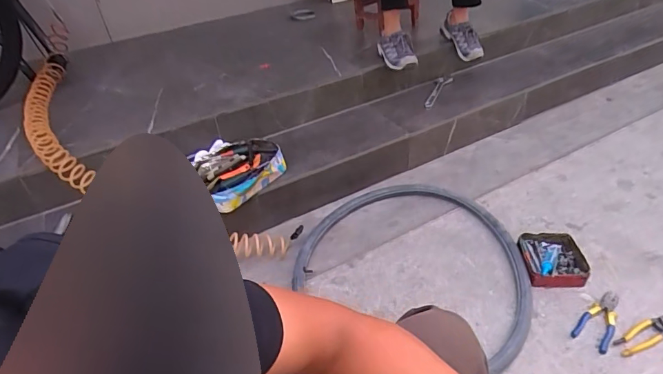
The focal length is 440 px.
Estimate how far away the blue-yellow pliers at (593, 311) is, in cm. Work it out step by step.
Edge pixels: (611, 291), (601, 354)
Real span across the view ≈ 16.1 cm
Span in pixels = √((611 - 601)² + (354 - 291)²) = 64 px
Depth = focal length · real span / span in pixels = 440 · 16.1 / 64 = 110.7 cm
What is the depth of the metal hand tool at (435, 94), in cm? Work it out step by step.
Edge pixels: (450, 76), (425, 108)
Real span across the view ≈ 17.7 cm
Span in pixels = √((450 - 425)² + (108 - 76)²) = 41 px
Depth = focal length · real span / span in pixels = 440 · 17.7 / 41 = 190.0 cm
